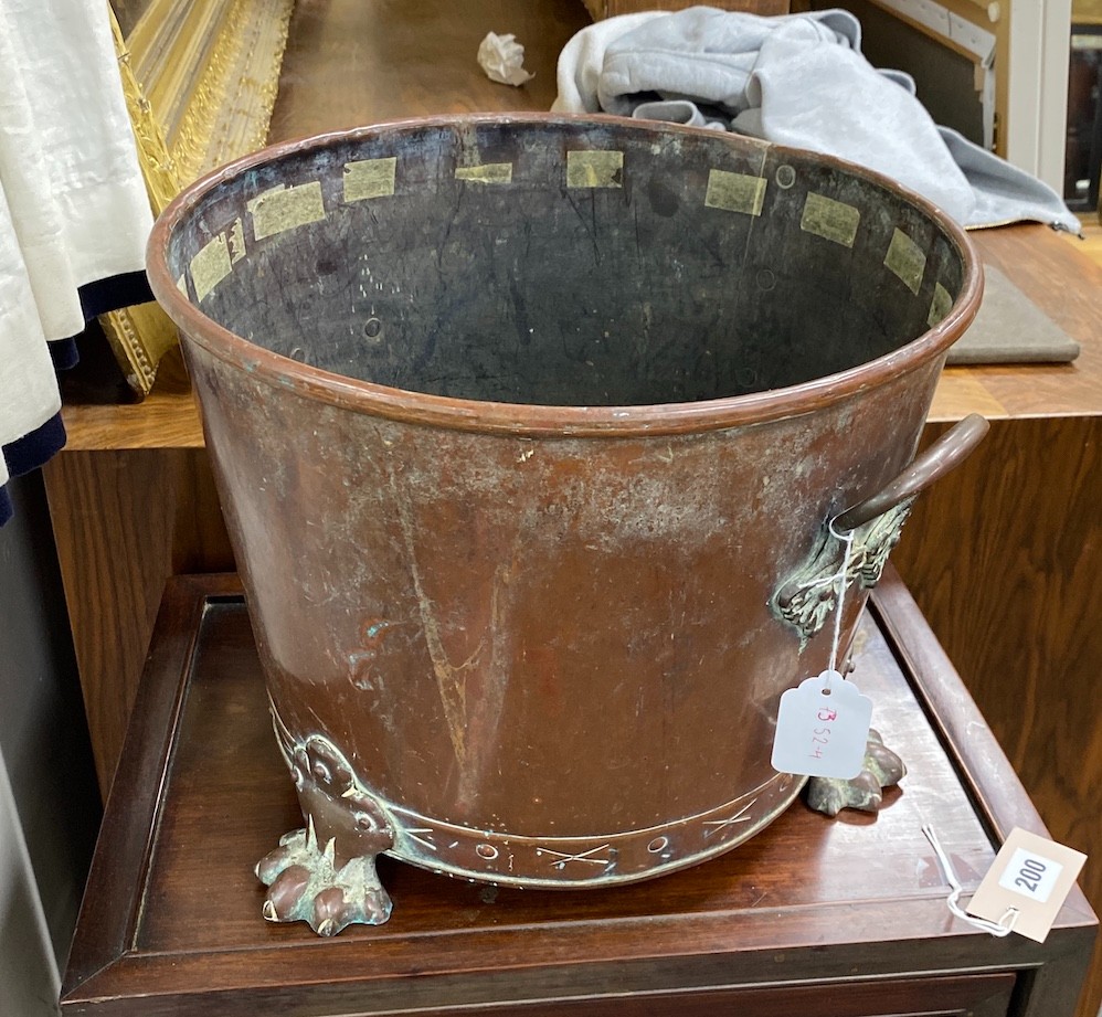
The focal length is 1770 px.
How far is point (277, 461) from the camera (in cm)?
76.8
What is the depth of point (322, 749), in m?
0.869
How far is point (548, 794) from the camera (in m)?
0.828
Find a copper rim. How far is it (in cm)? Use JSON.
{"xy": [523, 411], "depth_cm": 70.8}
